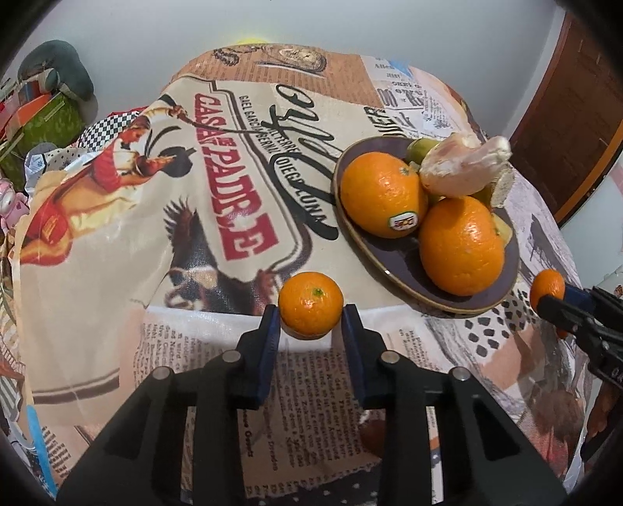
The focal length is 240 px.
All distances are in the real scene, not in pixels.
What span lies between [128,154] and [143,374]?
0.170 metres

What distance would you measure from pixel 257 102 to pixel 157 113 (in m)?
0.138

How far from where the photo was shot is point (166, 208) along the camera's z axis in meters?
0.148

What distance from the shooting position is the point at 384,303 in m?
0.145

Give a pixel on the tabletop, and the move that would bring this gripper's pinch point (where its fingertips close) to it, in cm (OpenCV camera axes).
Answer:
(194, 343), offset (-6.5, 1.6, -1.6)

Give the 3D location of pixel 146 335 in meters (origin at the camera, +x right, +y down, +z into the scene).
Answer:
(-0.095, 0.049, 0.108)

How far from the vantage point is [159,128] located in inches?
6.93

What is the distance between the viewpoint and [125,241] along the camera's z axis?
0.124m

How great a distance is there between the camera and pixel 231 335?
0.403 feet

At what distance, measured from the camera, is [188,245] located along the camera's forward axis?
0.138 m

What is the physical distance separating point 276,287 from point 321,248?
0.130 feet

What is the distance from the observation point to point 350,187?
145mm

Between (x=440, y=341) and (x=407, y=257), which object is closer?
(x=440, y=341)

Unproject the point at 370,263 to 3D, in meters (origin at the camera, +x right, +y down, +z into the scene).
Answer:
(0.039, 0.008, 0.157)

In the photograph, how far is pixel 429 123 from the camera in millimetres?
336

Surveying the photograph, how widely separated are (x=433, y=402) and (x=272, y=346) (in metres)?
0.068

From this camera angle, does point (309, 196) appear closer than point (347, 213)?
No

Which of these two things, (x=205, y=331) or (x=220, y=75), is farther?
(x=220, y=75)
